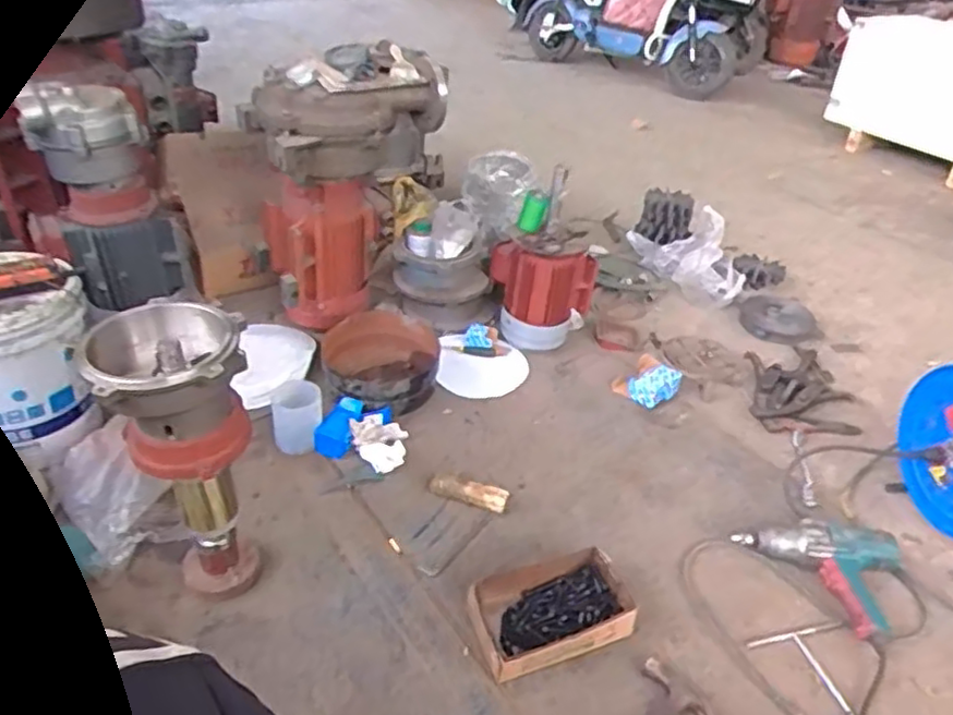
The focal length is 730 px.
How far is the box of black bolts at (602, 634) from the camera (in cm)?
114.0
